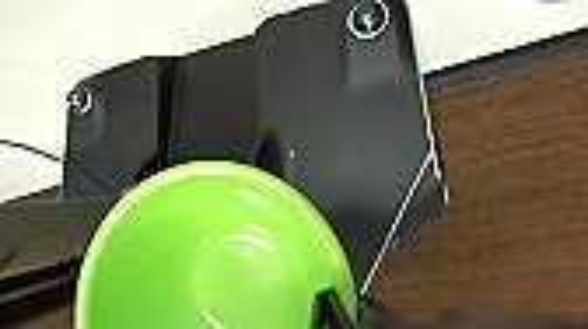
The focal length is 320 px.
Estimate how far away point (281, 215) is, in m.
0.177
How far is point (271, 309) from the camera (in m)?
0.178
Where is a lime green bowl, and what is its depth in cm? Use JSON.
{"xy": [215, 253], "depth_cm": 19.1}
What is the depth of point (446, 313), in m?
0.645
